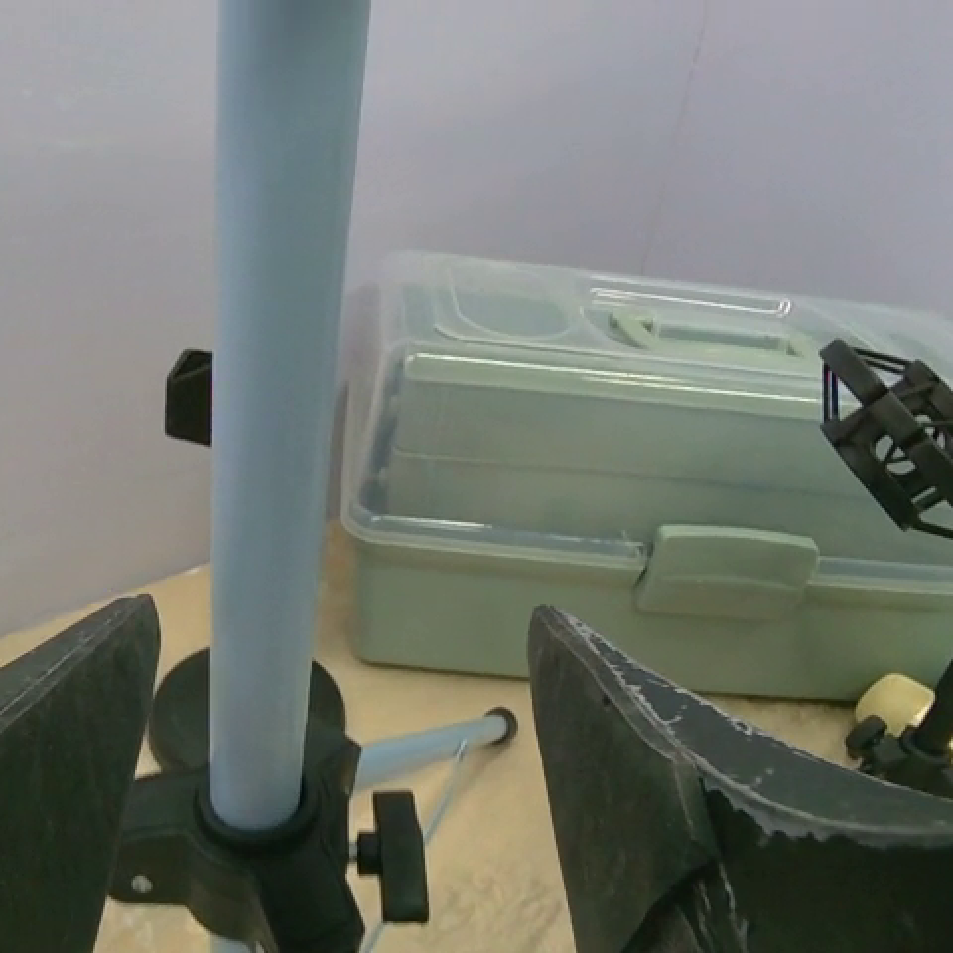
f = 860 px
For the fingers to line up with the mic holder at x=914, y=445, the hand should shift 19.3 centimeters to the right.
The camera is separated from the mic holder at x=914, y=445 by 29.8 centimeters.
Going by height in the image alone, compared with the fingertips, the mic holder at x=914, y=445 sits higher.
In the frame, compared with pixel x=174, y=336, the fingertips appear lower.
